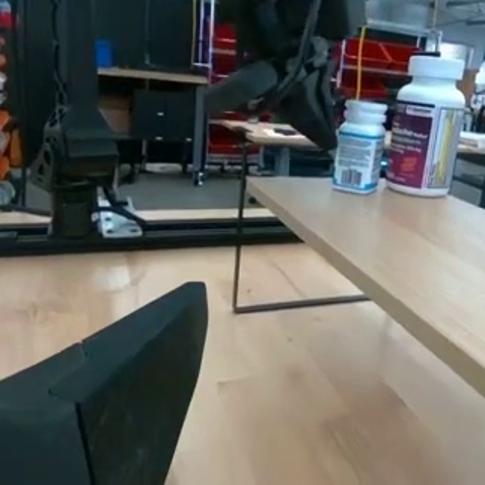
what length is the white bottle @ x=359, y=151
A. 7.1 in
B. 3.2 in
B

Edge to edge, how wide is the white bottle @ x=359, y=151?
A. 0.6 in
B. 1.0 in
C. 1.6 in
C

